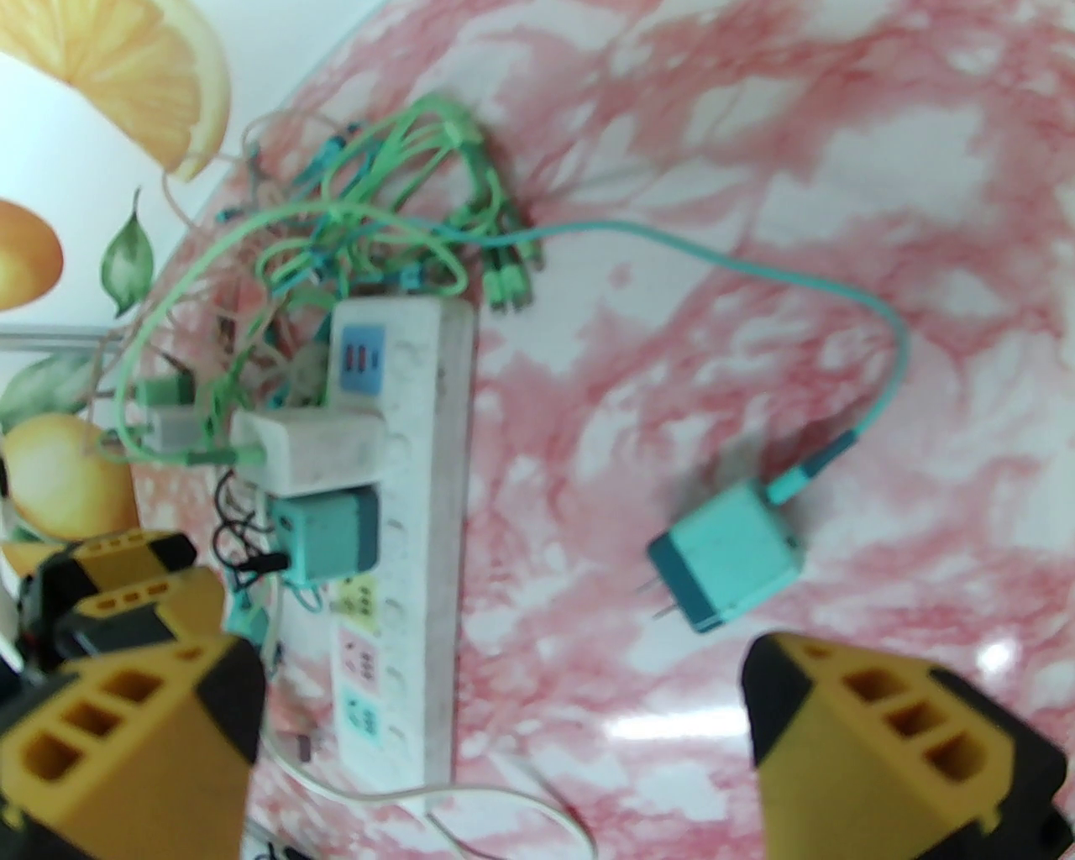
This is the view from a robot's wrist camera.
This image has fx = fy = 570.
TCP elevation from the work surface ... 13cm
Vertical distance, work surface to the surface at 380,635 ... 3cm
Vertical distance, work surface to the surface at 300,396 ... 2cm
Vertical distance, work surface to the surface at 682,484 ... 0cm
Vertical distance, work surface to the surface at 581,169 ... 0cm
